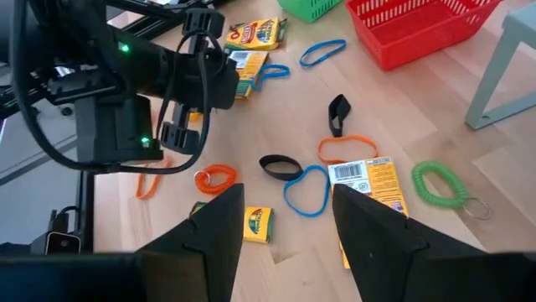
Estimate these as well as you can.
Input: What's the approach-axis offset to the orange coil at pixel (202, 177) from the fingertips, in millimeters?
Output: 238 millimeters.
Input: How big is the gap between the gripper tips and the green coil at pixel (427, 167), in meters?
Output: 0.245 meters.
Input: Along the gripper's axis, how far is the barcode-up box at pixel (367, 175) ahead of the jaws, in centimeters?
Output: 17.4 centimeters.
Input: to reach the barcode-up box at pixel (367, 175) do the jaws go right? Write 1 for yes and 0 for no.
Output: 1
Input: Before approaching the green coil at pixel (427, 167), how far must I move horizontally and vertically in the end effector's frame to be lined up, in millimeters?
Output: 163 millimeters right / 65 millimeters down.
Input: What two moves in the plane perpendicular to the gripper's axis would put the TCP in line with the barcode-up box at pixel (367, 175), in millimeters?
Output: 99 millimeters right / 76 millimeters down.
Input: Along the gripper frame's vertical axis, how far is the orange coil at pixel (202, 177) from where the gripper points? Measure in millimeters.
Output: 110 millimeters down.
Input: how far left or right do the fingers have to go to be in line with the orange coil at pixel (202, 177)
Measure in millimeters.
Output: 99 millimeters left.
